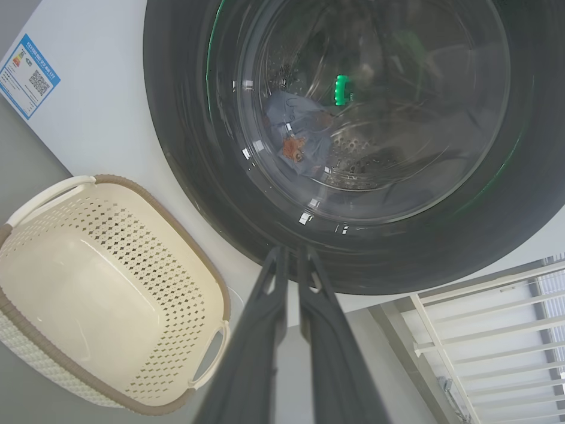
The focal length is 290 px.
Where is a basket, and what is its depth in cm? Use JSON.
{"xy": [99, 297], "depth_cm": 45.8}
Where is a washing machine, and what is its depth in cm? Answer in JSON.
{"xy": [408, 131], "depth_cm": 39.3}
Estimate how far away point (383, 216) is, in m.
0.39
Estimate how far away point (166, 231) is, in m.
0.47
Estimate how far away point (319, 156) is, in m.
0.47
